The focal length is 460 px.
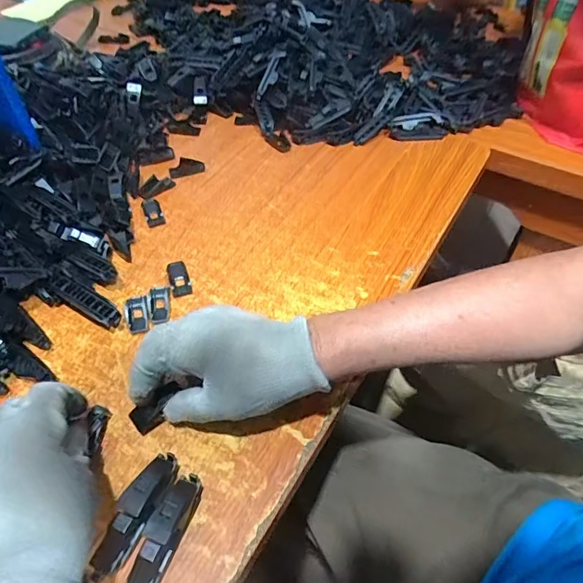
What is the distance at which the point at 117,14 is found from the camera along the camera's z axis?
0.863m

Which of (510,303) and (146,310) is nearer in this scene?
(510,303)

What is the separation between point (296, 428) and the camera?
0.350 meters

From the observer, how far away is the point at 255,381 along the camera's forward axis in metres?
0.309

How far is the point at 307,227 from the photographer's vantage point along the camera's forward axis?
19.41 inches

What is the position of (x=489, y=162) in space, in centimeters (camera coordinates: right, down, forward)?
(25.6, -16.7, 60.0)

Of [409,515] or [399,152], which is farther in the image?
[399,152]

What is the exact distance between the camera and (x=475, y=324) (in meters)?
0.315

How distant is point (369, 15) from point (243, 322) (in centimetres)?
69.2

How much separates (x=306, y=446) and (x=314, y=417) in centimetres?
2.3

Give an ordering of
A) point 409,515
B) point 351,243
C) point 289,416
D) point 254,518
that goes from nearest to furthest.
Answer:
1. point 254,518
2. point 289,416
3. point 409,515
4. point 351,243

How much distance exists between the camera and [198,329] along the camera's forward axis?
30.5cm

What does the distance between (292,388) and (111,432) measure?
0.486 feet

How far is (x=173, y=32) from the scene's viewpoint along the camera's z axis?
2.489ft

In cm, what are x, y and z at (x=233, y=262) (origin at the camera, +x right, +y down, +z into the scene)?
(-5.8, -2.9, 46.1)

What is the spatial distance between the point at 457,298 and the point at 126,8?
0.875 m

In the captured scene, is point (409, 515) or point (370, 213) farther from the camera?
point (370, 213)

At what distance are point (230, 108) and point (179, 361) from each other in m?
0.435

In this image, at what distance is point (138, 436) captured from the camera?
34.8 centimetres

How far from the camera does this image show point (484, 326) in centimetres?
31.5

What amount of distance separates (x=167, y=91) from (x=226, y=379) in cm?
47.5

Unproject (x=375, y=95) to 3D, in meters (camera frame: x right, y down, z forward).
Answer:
(0.110, -0.257, 0.610)

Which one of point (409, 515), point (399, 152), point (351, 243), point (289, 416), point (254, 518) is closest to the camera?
point (254, 518)
